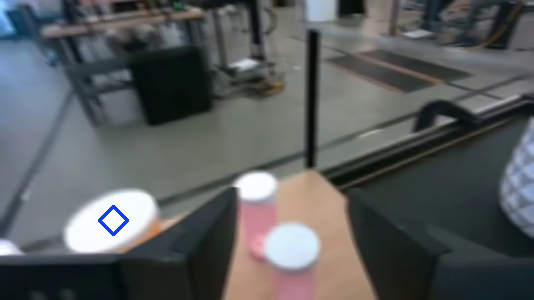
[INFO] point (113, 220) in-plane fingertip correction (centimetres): 9.4 to the left, 2.8 down
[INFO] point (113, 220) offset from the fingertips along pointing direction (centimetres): 2.6
